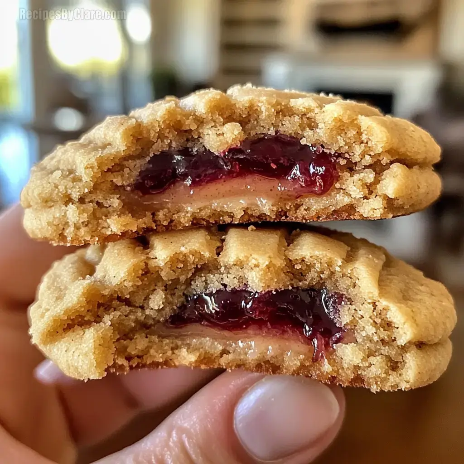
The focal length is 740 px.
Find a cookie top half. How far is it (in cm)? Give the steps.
Position in the image: (232, 166)
Opposite edges: (24, 189), (437, 147)
Span in the image = √((437 − 24)² + (189 − 147)²) = 415 px
True span ≈ 6.8 cm
Depth = focal length × true span ÷ span in the image = 740 × 6.8 ÷ 415 = 12.1 cm
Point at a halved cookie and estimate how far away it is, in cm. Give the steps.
Position in the image: (244, 307)
Opposite edges: (36, 301), (456, 316)
Span in the image = √((456 − 36)² + (316 − 301)²) = 420 px
True span ≈ 6.8 cm
Depth = focal length × true span ÷ span in the image = 740 × 6.8 ÷ 420 = 12.0 cm
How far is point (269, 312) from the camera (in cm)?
12.3
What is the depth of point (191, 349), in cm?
12.2
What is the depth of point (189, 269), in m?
0.12
